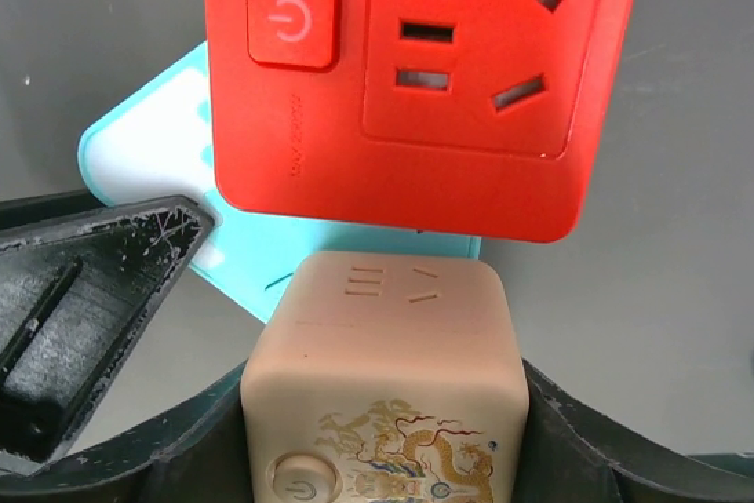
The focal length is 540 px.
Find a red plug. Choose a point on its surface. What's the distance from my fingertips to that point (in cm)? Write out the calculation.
Where the fingertips would meet: at (387, 361), depth ≈ 14.9 cm
Red plug: at (396, 90), depth ≈ 9.6 cm
Forward = object depth − fingertip depth = 9.6 − 14.9 = -5.3 cm
Right of the fingertips ≈ 0.3 cm
Down from the fingertips ≈ -5.5 cm
Distance = √(forward² + right² + down²) = √((-5.3)² + 0.3² + (-5.5)²) = 7.6 cm
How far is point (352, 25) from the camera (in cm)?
9.2
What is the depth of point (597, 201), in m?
0.182
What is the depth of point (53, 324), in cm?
14.5
